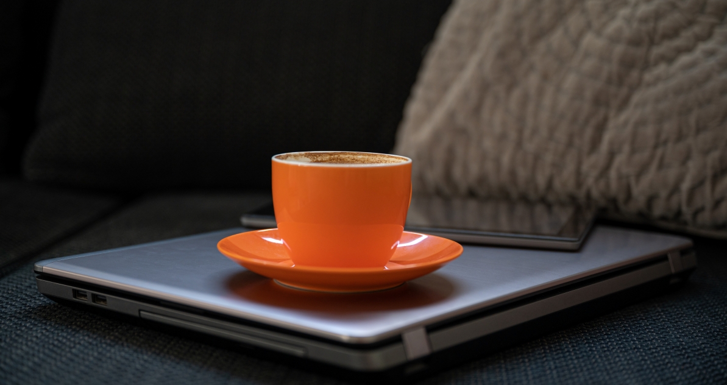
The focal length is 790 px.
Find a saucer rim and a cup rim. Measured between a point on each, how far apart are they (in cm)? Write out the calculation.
Saucer rim: pixel (342, 268), depth ~ 45.5 cm
Cup rim: pixel (339, 164), depth ~ 47.8 cm
Gap across the image ~ 6.1 cm
Depth gap = 47.8 - 45.5 = 2.3 cm
Straight-line distance = sqrt(gap across the image**2 + depth gap**2) = sqrt(6.1**2 + 2.3**2) = 6.5 cm
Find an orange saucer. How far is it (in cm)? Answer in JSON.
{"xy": [337, 279], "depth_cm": 45.2}
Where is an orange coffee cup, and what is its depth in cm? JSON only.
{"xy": [341, 206], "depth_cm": 48.4}
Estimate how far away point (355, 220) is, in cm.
48.8
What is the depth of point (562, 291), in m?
0.511
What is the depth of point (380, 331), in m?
0.413
